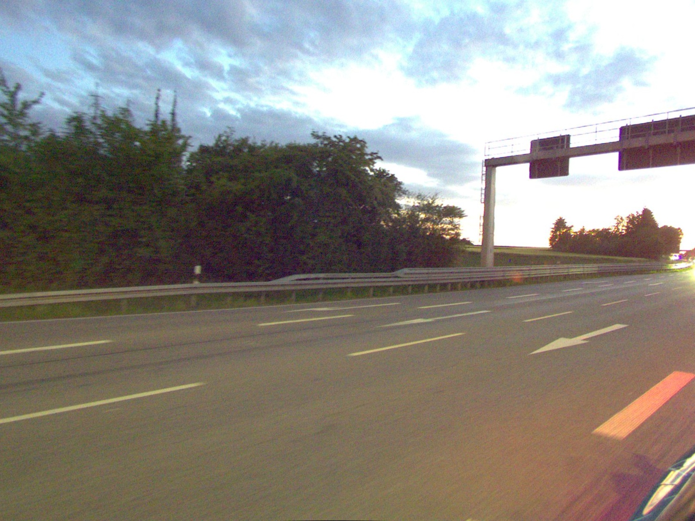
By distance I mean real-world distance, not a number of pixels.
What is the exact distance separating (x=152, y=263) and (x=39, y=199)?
13.9 ft

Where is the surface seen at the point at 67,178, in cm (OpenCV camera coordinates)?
(-954, -268, 1441)

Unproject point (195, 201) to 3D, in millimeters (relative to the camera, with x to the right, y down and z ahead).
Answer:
(-6831, -2556, 19186)

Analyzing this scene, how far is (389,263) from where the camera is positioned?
24.8 meters

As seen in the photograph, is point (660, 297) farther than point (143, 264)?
Yes

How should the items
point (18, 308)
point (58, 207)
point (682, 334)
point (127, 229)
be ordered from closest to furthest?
point (682, 334), point (18, 308), point (58, 207), point (127, 229)

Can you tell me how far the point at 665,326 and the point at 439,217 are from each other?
1808 cm

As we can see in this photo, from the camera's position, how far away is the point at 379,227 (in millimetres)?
23607

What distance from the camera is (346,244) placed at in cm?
2265

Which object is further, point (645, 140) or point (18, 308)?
point (645, 140)

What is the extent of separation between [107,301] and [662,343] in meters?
15.0

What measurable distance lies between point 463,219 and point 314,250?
1206 centimetres

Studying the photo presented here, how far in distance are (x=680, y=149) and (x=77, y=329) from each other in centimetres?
2565

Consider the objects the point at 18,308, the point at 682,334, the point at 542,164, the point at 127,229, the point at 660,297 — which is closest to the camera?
the point at 682,334

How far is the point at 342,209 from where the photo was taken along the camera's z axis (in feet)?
71.7

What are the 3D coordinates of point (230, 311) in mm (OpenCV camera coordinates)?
(-3344, 1400, 12188)

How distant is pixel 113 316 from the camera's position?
426 inches

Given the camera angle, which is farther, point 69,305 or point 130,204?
point 130,204

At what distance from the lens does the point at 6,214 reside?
1398 centimetres

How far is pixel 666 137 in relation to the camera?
20.7 metres

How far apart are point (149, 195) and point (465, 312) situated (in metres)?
12.5

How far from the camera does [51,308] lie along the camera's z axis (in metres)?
12.7

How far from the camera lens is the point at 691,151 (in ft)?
68.4
